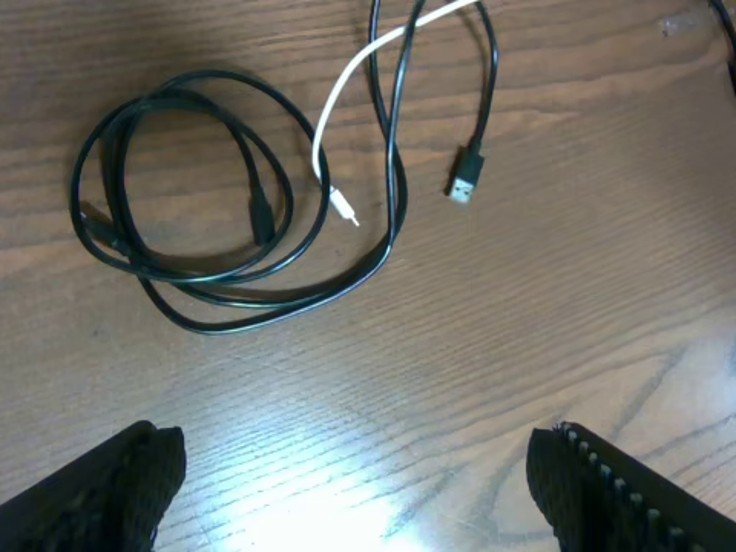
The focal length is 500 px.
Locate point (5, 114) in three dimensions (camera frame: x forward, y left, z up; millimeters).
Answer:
(237, 177, 79)

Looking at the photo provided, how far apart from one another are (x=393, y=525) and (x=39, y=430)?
192mm

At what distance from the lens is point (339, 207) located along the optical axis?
0.29 meters

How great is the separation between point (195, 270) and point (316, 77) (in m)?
0.13

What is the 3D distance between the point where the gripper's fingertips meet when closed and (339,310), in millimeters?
189

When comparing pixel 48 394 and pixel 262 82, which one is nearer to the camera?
pixel 48 394

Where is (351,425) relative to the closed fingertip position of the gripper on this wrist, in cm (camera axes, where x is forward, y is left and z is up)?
(18.5, 0.7, -5.0)

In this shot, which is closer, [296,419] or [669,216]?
[296,419]

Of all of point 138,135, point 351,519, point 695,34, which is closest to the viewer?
point 138,135

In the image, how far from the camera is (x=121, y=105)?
10.01 inches

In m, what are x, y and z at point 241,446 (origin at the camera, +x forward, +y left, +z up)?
(0.261, 0.067, -0.090)

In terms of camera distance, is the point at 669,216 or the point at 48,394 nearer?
the point at 48,394

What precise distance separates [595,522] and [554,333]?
25.8 centimetres

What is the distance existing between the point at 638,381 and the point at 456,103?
22.5 cm

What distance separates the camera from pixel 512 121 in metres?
0.33

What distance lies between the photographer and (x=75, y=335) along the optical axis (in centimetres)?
24.1

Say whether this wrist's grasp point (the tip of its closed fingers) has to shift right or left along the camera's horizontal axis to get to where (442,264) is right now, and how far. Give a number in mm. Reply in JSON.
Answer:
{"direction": "right", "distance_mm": 48}

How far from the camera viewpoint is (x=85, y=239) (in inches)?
9.34

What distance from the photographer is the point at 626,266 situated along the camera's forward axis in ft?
1.14

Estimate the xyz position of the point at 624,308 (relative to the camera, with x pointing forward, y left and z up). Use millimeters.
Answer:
(345, -177, -23)

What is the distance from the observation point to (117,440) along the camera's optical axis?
0.08 m

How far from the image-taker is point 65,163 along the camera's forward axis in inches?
9.60

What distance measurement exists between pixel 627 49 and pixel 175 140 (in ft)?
1.05

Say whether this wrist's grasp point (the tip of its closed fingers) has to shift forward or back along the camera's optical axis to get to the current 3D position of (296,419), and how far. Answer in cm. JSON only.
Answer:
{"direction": "forward", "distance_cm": 17.6}

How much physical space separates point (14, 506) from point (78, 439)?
20.5 cm

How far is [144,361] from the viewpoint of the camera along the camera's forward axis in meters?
0.25

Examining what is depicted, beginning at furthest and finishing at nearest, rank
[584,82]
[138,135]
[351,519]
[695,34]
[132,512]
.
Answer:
[695,34], [584,82], [351,519], [138,135], [132,512]
